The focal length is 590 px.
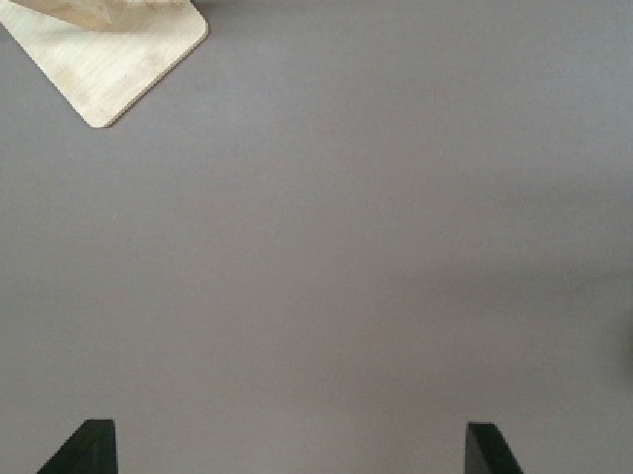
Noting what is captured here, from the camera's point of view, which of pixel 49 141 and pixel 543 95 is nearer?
pixel 543 95

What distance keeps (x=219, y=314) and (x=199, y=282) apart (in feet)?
0.13

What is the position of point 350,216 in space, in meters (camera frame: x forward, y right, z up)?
(0.615, 0.036, 0.021)

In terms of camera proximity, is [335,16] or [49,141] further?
[49,141]

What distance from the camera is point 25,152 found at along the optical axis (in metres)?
0.63

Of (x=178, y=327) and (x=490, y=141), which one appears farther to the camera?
(x=178, y=327)

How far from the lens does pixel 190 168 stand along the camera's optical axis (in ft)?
2.03

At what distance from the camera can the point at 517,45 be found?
575 mm

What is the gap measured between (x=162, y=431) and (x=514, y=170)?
478 millimetres

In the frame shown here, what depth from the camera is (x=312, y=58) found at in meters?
0.59

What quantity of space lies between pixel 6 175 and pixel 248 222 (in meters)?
0.26

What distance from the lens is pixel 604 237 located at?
0.60 m

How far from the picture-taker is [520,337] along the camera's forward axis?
625 mm

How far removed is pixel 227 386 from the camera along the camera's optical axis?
2.157ft

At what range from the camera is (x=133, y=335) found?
65.5 centimetres

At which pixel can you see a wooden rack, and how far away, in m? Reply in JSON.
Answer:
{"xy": [101, 32], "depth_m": 0.594}

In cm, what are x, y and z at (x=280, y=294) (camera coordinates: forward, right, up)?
(63.5, -3.8, -6.1)

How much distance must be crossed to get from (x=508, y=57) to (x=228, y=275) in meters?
0.36
